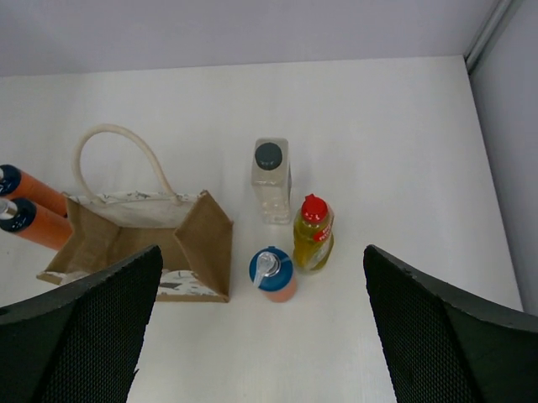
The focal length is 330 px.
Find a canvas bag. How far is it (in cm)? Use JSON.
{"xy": [114, 224], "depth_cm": 57.1}
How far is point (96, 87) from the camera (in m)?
0.757
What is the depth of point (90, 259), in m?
0.495
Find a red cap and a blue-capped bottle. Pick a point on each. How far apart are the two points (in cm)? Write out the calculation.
Red cap: at (314, 210), depth ≈ 36.4 cm
Blue-capped bottle: at (271, 266), depth ≈ 37.0 cm
Offset across the image ≈ 7.9 cm
Depth offset = 37.0 - 36.4 = 0.6 cm
Straight-line distance = sqrt(offset across the image^2 + depth offset^2) = sqrt(7.9^2 + 0.6^2) = 7.9 cm
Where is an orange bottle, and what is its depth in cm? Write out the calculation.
Pixel: (23, 218)
Edges: (27, 238), (39, 206)
Size in the image = sqrt((39 - 27)^2 + (238 - 206)^2) = 34 px
Actual size ≈ 5.2 cm
Distance from the camera = focal length * actual size / size in the image = 330 * 5.2 / 34 = 50.5 cm
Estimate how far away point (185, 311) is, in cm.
53.8
